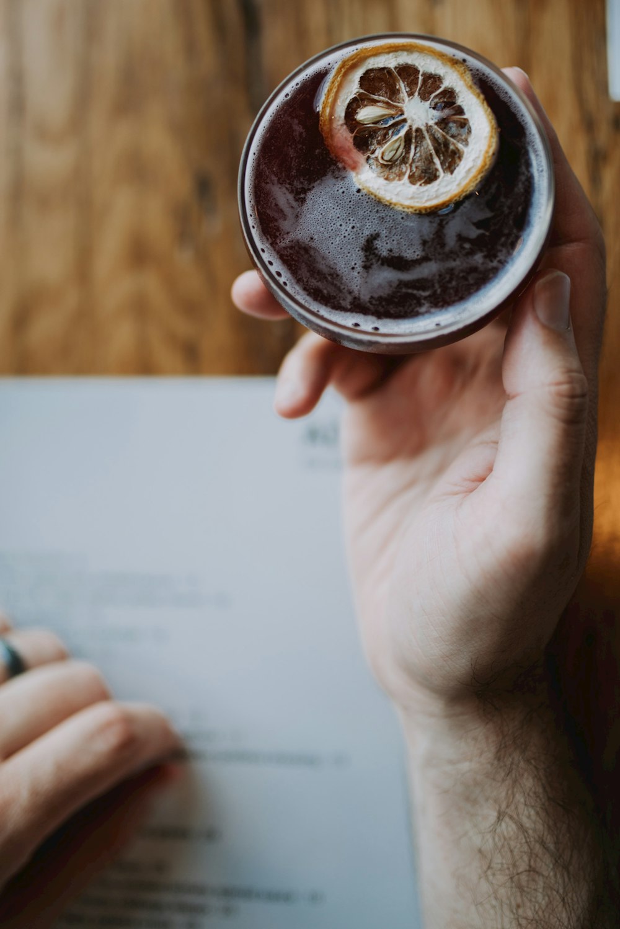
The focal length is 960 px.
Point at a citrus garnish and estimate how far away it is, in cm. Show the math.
Position in the image: (408, 125)
Opposite edges: (336, 68), (479, 181)
Size in pixels = √((479 − 336)² + (181 − 68)²) = 182 px
Physical size ≈ 5.4 cm
Depth = focal length × physical size ÷ size in pixels = 960 × 5.4 ÷ 182 = 28.5 cm
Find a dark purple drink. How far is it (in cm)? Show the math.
Position in the image: (379, 240)
Opposite edges: (242, 206), (545, 237)
Size in pixels = √((545 − 242)² + (237 − 206)²) = 305 px
Physical size ≈ 8.9 cm
Depth = focal length × physical size ÷ size in pixels = 960 × 8.9 ÷ 305 = 28.0 cm
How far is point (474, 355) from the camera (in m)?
0.343
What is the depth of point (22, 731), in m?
0.355
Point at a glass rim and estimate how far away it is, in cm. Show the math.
Position in the image: (402, 337)
Opposite edges: (390, 350), (413, 33)
Size in pixels = √((413 − 390)² + (350 − 33)²) = 318 px
Physical size ≈ 9.1 cm
Depth = focal length × physical size ÷ size in pixels = 960 × 9.1 ÷ 318 = 27.5 cm
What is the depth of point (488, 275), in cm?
27.6
